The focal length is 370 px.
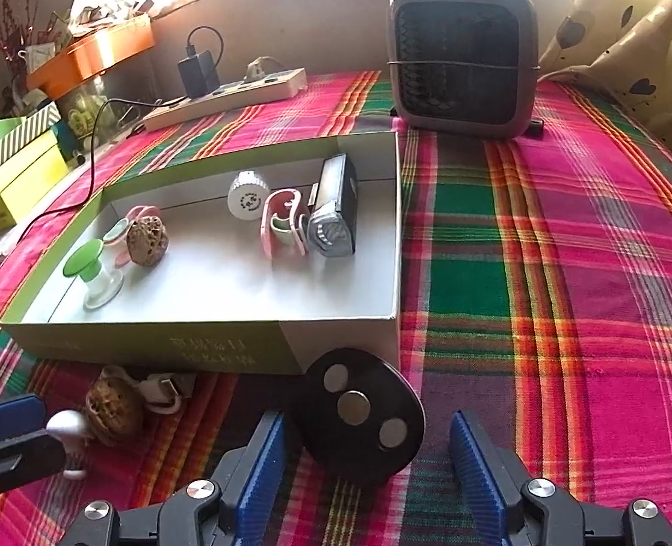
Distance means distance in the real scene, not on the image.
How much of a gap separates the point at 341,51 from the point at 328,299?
54.3cm

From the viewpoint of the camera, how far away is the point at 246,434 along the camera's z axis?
130 mm

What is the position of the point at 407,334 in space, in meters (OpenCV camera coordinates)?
(0.030, 0.025, 0.150)

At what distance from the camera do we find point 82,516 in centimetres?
5.6

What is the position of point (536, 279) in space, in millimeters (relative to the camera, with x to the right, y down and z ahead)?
(95, 1, 158)

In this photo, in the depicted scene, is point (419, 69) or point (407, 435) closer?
point (407, 435)

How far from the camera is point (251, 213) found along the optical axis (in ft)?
0.73

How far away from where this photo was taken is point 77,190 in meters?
0.40

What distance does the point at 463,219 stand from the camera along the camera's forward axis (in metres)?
0.20

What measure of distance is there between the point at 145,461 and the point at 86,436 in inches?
1.31

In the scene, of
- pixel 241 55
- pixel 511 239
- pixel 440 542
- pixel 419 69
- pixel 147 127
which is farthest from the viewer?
pixel 241 55

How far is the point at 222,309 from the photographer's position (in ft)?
0.58

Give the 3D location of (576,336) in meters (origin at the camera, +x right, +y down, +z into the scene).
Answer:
(0.102, 0.024, 0.132)

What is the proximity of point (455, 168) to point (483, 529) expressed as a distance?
0.23m

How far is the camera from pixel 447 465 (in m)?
0.11

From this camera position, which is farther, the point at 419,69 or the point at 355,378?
the point at 419,69

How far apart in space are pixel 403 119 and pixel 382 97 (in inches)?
4.55

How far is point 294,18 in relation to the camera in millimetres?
526

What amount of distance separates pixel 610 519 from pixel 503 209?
0.593 ft

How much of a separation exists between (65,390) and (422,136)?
1.017ft

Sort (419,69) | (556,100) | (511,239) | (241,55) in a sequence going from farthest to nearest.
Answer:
(241,55), (556,100), (419,69), (511,239)

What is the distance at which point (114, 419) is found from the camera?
0.12 meters

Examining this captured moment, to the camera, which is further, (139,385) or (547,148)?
(547,148)
